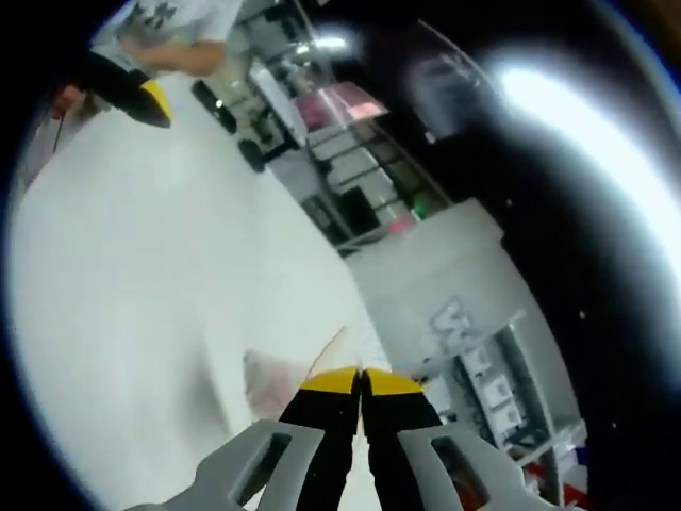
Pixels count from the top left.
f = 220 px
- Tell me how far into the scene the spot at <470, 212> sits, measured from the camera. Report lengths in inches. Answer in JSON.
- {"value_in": 109.7}
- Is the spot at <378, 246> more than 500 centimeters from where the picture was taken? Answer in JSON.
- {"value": false}
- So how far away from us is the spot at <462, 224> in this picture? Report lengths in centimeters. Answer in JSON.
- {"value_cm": 275.7}
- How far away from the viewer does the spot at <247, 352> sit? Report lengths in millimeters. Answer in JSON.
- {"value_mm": 214}
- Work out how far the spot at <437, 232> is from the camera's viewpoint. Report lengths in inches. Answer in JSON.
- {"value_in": 110.0}
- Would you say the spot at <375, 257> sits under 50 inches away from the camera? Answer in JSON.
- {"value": false}
